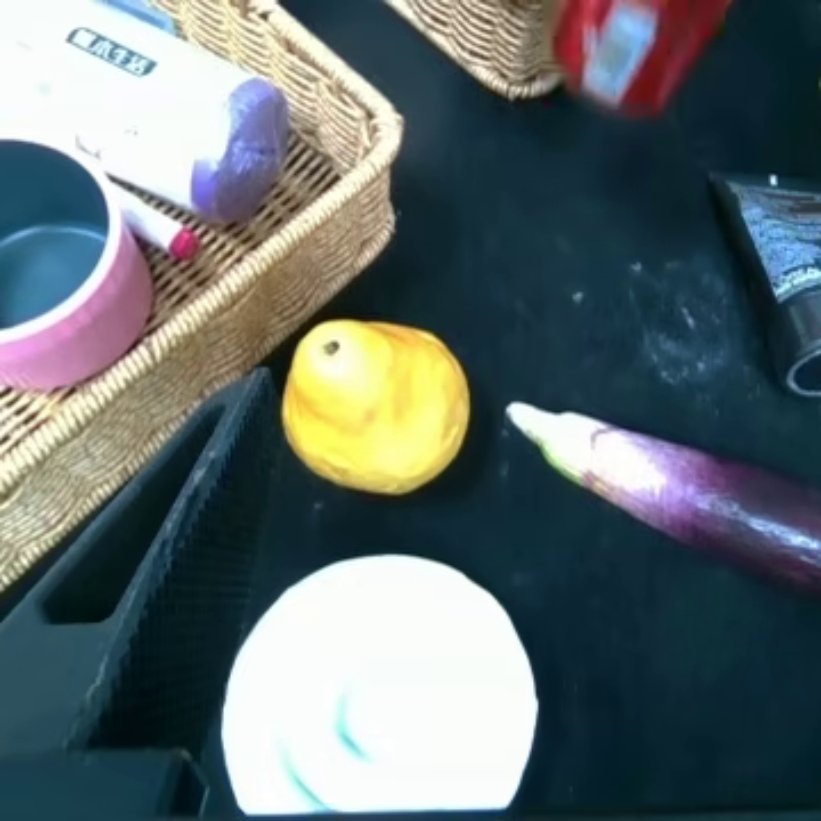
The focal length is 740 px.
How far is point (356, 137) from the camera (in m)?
0.320
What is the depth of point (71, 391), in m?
0.300
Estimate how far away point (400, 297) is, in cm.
34.5
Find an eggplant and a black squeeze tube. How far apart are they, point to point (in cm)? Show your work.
Eggplant: at (771, 525), depth ≈ 29.3 cm
Black squeeze tube: at (783, 215), depth ≈ 36.8 cm
Gap across the image ≈ 14.7 cm
Depth gap = 36.8 − 29.3 = 7.5 cm
Straight-line distance = √(gap across the image² + depth gap²) = √(14.7² + 7.5²) = 16.5 cm
